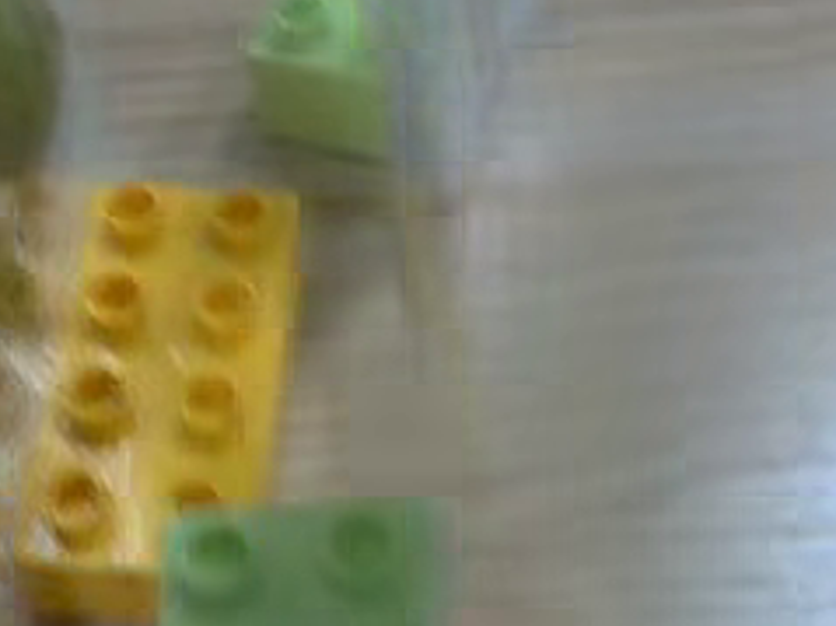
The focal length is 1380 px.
Prompt: Verify: width of the yellow brick at x=176, y=333 > 8 cm? Answer in JSON.
Response: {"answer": false}

Prompt: Can u tell how long the yellow brick at x=176, y=333 is
Give it in cm. Answer in JSON.
Response: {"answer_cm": 7}

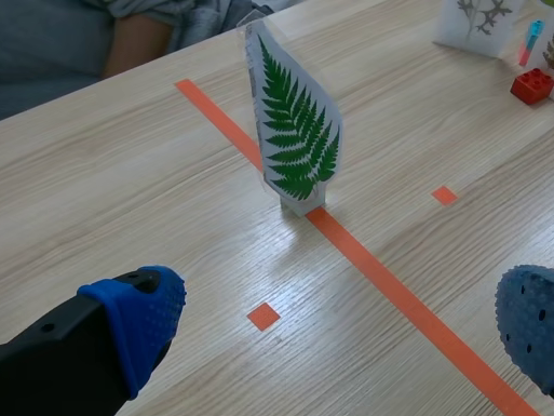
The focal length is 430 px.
Prompt: Verify: width of the red toy brick at x=532, y=86 > 2.4 cm? Answer in JSON.
Response: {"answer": true}

